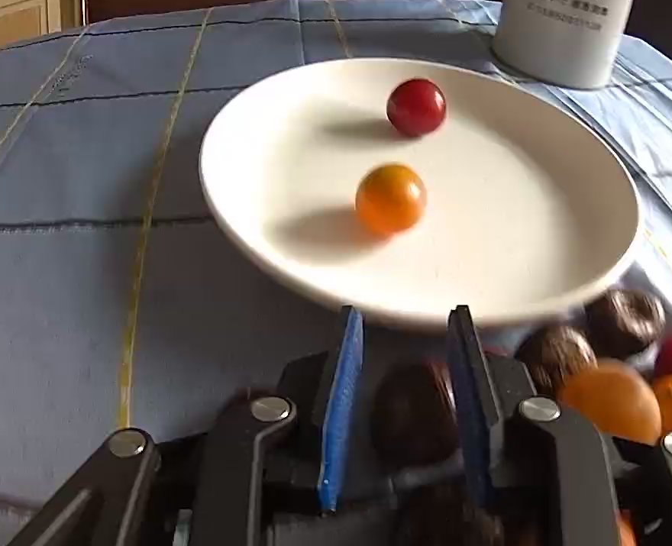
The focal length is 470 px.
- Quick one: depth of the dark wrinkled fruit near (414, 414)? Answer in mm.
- approximately 160mm
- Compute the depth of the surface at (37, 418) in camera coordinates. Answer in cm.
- approximately 17.3cm
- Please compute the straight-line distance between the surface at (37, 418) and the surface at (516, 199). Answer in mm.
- approximately 290mm
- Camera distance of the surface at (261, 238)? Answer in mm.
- approximately 230mm
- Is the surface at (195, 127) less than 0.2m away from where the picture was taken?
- no
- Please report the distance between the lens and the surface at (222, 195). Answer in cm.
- approximately 22.4cm
